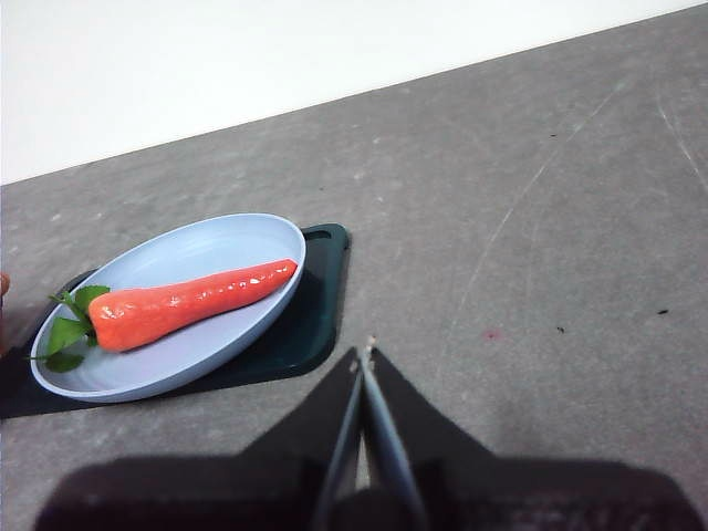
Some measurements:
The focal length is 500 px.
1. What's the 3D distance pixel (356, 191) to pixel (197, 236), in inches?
6.0 in
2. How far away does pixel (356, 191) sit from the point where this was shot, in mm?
480 mm
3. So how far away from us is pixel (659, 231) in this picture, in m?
0.317 m
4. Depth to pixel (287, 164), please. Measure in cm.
58.5 cm
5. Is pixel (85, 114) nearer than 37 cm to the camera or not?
No
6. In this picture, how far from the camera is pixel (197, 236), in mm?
434 mm
